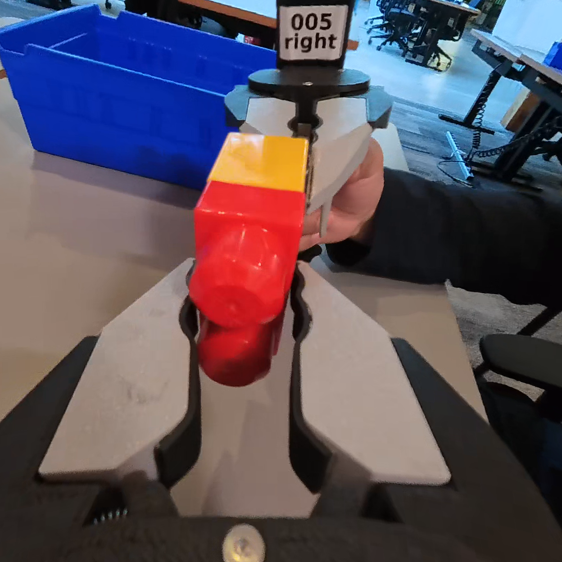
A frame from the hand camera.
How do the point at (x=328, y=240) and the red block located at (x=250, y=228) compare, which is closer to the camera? red block located at (x=250, y=228)
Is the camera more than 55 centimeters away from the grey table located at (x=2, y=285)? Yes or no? no
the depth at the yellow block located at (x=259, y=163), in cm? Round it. 12
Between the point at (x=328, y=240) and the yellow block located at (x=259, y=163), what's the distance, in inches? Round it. 6
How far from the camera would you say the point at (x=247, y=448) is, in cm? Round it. 20
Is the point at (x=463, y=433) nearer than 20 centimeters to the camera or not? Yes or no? yes
